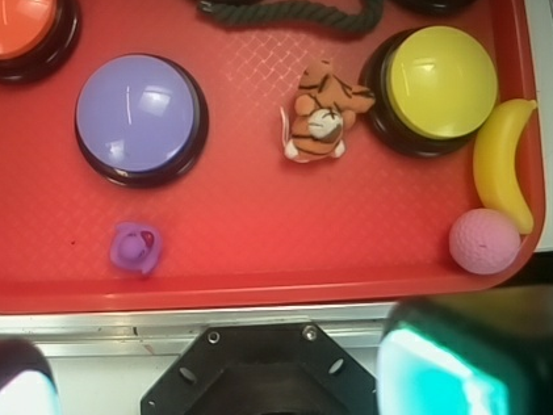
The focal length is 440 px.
(1) Distance of the duck at (138,248) from the lens? Tell me briefly.
Solution: Maybe 10.1in.
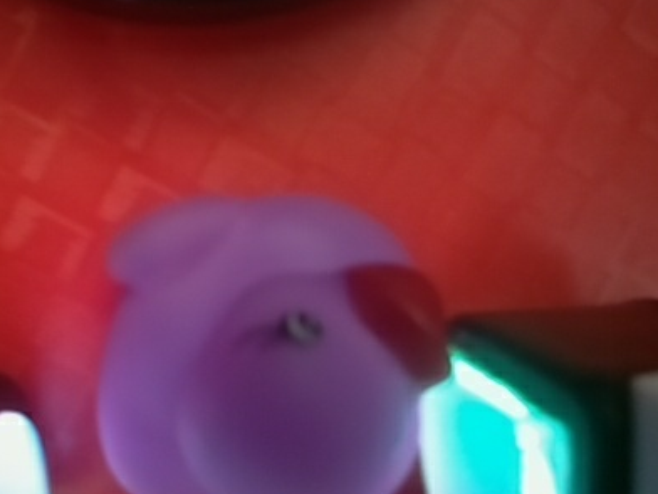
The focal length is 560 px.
(2) Distance of the spot at (393,182) from the lens? Tell me briefly.
Solution: Maybe 2.5in.
